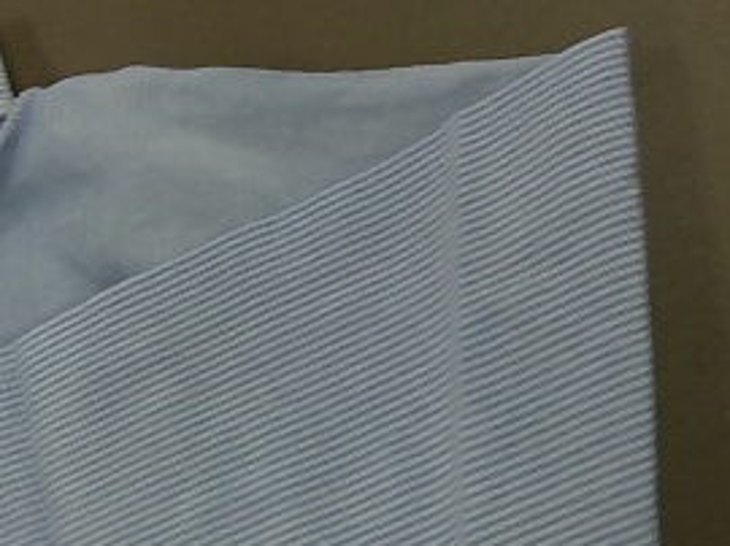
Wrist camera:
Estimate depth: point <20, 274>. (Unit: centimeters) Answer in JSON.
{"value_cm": 37.9}

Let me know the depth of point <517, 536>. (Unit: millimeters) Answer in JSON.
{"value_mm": 295}

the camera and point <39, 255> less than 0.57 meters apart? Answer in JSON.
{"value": true}

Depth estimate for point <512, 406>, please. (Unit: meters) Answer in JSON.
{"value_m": 0.303}

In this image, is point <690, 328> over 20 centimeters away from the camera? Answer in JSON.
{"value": true}

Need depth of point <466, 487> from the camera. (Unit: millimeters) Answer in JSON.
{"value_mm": 304}

